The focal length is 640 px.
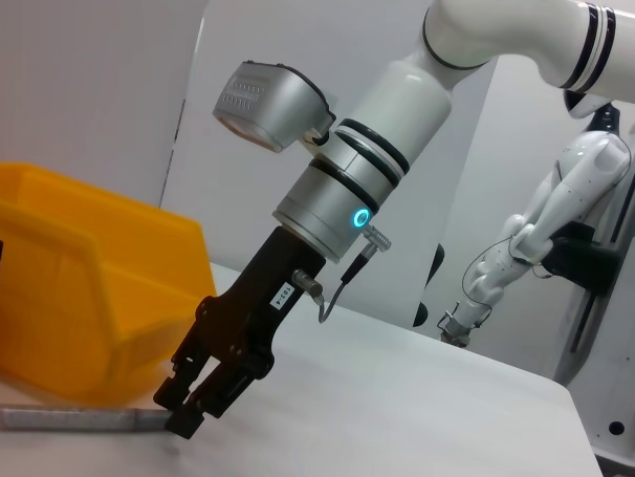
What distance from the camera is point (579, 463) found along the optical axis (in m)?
0.580

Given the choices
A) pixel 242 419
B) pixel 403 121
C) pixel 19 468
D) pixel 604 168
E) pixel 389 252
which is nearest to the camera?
pixel 19 468

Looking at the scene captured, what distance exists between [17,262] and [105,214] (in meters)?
0.127

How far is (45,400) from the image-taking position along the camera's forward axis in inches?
17.01

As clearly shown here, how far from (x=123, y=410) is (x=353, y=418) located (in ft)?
0.652

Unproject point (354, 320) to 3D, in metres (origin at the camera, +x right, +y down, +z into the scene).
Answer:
(0.048, 0.105, 0.821)

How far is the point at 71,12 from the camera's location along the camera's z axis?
628 mm

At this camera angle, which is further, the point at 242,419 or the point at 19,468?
the point at 242,419

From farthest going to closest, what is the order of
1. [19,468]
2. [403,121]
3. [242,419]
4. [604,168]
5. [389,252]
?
[604,168], [389,252], [242,419], [403,121], [19,468]

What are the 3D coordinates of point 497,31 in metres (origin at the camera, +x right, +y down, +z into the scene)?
(0.114, -0.131, 0.409)

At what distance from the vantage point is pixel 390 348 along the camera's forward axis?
747mm

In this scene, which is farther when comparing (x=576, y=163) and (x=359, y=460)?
(x=576, y=163)

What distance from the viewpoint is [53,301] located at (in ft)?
1.395

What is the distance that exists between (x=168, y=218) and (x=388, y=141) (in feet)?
0.704

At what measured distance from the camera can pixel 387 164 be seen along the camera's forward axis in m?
0.412

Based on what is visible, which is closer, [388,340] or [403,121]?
[403,121]

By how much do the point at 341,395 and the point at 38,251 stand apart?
28.8 centimetres

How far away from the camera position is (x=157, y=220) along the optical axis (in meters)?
0.537

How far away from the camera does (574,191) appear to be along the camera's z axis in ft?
6.128

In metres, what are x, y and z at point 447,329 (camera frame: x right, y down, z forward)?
(0.428, 0.300, 2.101)

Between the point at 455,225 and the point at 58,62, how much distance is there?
205.4 centimetres

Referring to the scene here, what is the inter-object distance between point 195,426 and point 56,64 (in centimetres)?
40.9

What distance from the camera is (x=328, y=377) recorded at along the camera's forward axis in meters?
0.608
